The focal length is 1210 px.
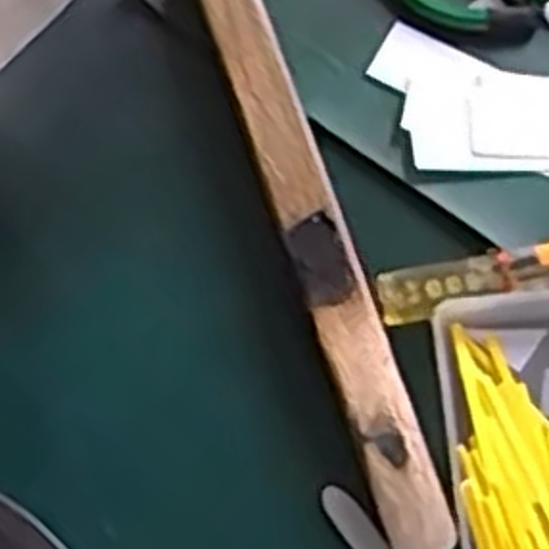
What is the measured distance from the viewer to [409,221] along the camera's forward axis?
0.537m

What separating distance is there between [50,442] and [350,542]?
0.133 meters

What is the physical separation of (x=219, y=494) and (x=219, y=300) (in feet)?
0.266

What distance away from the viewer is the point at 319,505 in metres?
0.508

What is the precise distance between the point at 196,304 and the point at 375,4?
168 millimetres

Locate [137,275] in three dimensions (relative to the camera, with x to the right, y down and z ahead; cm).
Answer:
(-6.0, 0.0, 53.3)

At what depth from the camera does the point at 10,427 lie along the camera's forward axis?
523mm

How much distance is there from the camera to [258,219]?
20.53 inches

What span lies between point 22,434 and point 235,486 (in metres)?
0.094

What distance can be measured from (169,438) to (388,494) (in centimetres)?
9.5

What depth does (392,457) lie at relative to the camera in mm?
497

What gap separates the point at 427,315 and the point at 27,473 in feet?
0.597

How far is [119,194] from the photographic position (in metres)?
0.543

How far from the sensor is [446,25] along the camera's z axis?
564 millimetres

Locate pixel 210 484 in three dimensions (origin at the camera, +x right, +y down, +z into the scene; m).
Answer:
(-0.027, 0.088, 0.513)

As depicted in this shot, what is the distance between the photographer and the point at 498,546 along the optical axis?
497 millimetres

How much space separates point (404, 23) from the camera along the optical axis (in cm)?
56.6

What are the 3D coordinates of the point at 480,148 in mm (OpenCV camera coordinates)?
(93, -57, 543)
